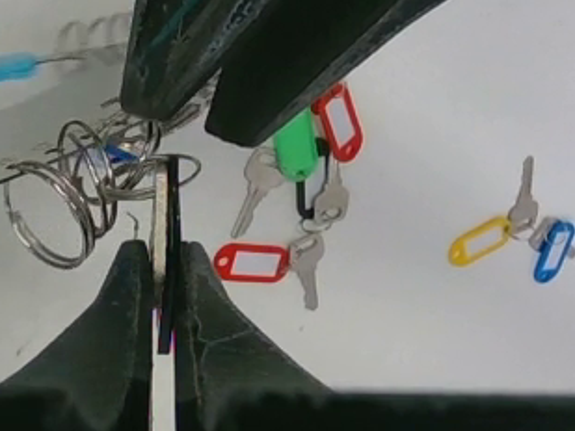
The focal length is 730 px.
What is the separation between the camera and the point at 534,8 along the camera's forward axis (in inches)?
17.45

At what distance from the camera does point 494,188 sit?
487mm

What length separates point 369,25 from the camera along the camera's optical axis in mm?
121

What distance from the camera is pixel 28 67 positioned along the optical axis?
0.305 metres

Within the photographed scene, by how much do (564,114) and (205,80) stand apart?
1.382 ft

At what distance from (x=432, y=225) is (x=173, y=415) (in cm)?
42.0

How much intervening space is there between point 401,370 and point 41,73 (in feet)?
1.052

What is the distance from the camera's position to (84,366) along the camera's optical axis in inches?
3.24

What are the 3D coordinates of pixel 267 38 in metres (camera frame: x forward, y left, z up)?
(0.137, 0.004, 0.034)

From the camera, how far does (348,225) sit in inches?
17.22

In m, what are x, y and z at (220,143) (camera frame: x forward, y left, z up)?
(0.371, 0.035, 0.037)

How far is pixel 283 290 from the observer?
431 mm

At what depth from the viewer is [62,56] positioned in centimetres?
31.1

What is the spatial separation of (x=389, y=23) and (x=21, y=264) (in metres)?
0.268

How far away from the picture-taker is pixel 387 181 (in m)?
0.439

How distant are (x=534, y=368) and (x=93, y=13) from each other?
439mm

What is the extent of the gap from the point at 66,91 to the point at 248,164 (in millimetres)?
107

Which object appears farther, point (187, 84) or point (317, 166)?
point (317, 166)

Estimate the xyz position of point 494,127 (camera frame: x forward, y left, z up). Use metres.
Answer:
(0.465, -0.124, 0.055)

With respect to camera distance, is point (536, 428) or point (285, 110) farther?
point (285, 110)

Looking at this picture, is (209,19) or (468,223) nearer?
(209,19)

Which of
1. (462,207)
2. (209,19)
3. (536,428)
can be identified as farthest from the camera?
(462,207)

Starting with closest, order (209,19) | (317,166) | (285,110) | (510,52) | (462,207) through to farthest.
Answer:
(209,19) → (285,110) → (317,166) → (510,52) → (462,207)
